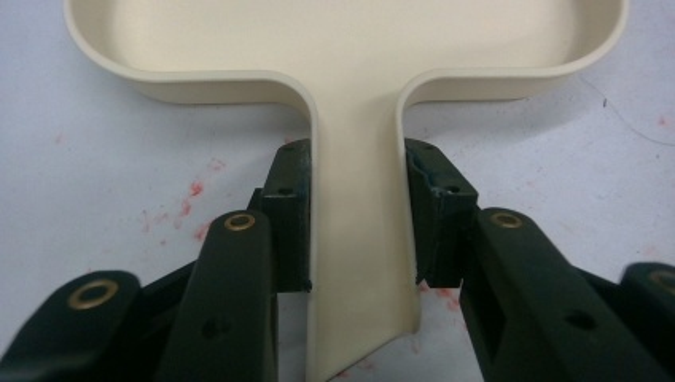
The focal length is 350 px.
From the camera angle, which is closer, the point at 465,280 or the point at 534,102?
the point at 465,280

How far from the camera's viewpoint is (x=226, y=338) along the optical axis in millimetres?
43

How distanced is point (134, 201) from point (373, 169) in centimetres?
7.6

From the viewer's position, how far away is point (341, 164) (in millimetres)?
102

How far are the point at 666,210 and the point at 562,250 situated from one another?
0.04m

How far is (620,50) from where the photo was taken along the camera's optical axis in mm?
125

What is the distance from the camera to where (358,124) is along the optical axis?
105mm

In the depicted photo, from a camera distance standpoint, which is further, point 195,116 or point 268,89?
point 195,116

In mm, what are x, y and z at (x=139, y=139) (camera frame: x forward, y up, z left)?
(115, 17, 67)

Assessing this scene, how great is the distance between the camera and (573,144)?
0.12 meters

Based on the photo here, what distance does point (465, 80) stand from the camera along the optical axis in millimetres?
93

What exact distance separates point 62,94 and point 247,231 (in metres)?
0.11

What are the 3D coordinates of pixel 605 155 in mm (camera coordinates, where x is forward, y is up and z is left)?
(115, 12, -90)

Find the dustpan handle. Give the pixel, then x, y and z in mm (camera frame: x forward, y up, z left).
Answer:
(355, 239), at (97, -13, -5)

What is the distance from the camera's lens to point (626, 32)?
127 mm

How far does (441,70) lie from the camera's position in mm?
92

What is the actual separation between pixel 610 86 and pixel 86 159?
0.596 feet
